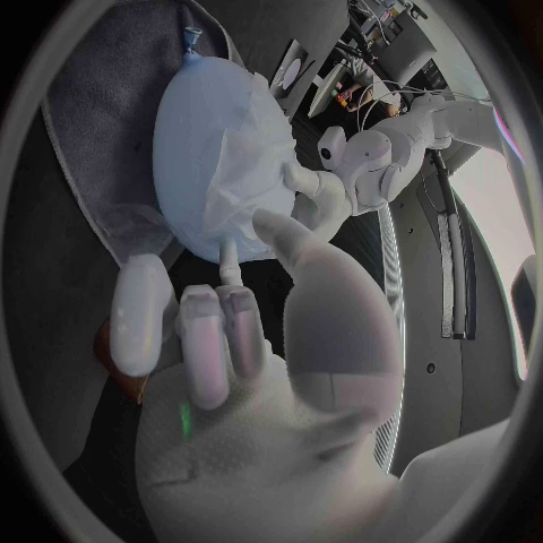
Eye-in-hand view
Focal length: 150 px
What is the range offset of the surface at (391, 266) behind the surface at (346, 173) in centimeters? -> 131.3 centimeters.
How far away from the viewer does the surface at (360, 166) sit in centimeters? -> 18.3 centimeters.
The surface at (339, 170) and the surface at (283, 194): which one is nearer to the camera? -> The surface at (283, 194).
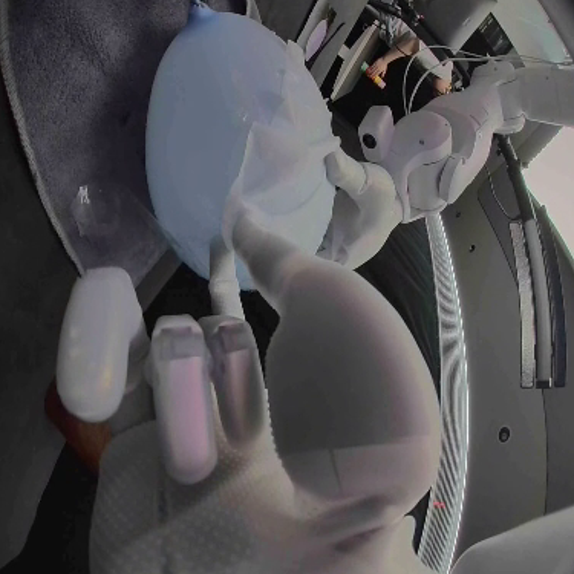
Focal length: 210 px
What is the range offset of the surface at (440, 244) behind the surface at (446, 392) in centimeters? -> 75.2 centimeters.
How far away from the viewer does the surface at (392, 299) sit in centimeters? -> 132.4 centimeters.
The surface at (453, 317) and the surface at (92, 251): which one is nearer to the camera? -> The surface at (92, 251).
